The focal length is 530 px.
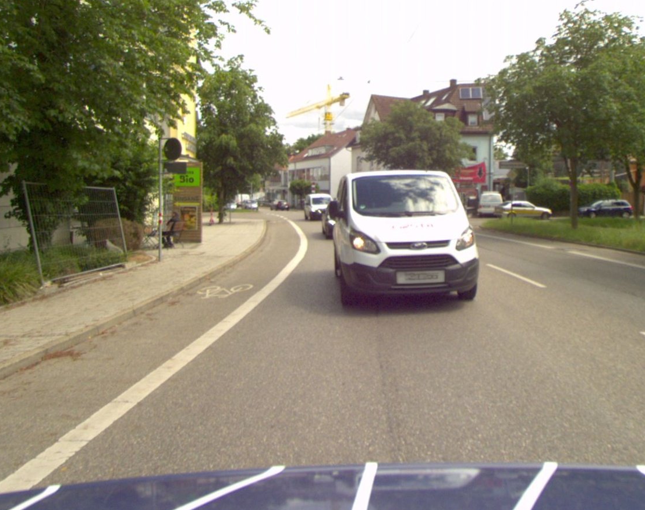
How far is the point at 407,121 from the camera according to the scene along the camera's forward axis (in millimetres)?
40016

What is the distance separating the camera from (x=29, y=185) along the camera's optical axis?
10.2 m

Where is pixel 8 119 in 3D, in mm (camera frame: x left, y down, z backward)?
(4452, -1977, -7928)

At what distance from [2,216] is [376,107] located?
164 feet

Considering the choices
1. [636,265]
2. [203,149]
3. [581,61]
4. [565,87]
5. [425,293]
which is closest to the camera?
[425,293]

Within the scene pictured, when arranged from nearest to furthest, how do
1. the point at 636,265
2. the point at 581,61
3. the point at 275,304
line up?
the point at 275,304, the point at 636,265, the point at 581,61

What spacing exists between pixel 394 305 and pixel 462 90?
152ft

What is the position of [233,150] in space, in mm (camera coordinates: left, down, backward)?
(5167, -6330, -31899)

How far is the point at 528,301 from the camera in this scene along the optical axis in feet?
26.3

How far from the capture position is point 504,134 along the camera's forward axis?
21419 mm

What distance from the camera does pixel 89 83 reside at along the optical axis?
30.3 ft

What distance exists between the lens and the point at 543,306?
25.3 ft

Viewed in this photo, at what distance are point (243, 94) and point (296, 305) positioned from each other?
1020 inches

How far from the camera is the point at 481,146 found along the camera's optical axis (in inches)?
1818

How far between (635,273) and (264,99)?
26.1 metres

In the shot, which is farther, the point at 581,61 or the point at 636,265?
the point at 581,61

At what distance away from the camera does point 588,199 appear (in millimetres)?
38656

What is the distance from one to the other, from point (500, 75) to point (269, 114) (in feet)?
57.6

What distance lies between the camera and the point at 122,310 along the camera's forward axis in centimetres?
902

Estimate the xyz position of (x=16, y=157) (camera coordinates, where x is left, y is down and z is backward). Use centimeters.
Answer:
(532, -176, -980)

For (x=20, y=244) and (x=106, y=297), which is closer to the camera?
(x=106, y=297)

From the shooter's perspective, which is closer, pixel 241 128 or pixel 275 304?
pixel 275 304

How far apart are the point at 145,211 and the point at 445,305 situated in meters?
10.9
